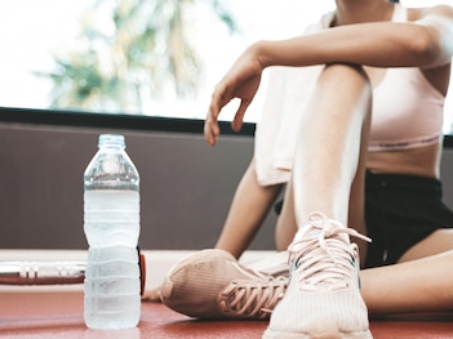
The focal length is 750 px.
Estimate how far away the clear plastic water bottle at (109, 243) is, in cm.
140.6
